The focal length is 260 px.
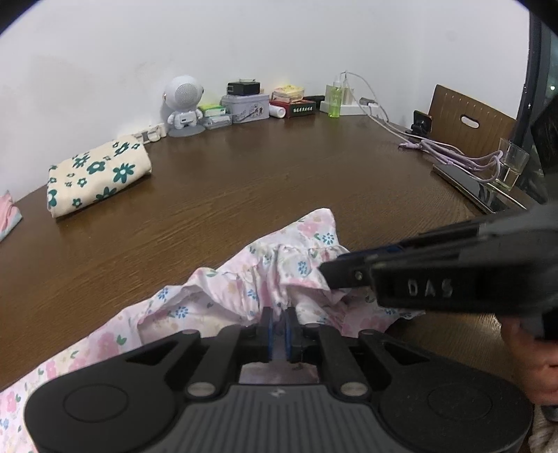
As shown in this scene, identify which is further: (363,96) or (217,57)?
(363,96)

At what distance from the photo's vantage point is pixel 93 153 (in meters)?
0.302

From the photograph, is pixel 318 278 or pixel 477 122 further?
pixel 477 122

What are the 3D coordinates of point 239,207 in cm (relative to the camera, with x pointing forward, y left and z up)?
(28.5, 4.4, 5.0)

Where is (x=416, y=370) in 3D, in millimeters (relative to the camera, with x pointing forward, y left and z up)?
(61, -39, -34)

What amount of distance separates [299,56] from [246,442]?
835mm

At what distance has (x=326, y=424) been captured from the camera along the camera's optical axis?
46 millimetres

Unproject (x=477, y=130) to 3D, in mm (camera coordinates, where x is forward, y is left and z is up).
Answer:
(752, -828, 505)

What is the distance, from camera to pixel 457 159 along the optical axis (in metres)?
0.489

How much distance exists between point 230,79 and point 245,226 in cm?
49.9

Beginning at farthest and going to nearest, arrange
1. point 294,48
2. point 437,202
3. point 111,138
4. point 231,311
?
point 294,48 → point 111,138 → point 437,202 → point 231,311

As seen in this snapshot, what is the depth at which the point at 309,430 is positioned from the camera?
45mm

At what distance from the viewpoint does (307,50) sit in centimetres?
60.2

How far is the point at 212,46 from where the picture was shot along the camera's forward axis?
17.70 inches

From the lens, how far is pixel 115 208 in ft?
0.923

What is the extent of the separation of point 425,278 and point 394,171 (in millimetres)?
358

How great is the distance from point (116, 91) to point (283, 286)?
0.538 meters

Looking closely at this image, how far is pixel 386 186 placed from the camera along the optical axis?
342 millimetres

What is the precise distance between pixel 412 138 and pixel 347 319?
0.601m

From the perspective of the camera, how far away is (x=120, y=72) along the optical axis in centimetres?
36.0

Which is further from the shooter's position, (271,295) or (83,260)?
(83,260)

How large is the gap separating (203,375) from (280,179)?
11.96 inches

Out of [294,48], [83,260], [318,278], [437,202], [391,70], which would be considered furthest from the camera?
[391,70]
